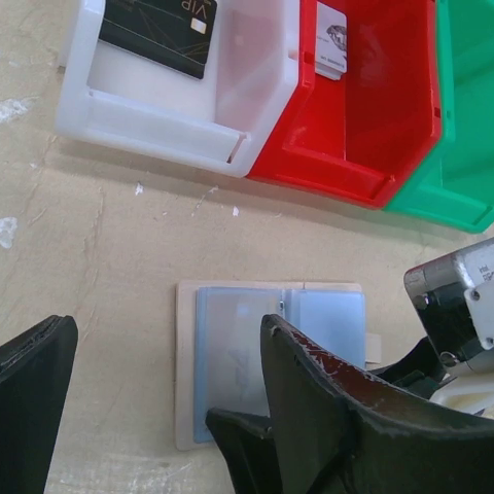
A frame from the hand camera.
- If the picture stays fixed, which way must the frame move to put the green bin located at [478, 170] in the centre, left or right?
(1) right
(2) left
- 1
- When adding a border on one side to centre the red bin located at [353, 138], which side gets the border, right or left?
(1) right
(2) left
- 1
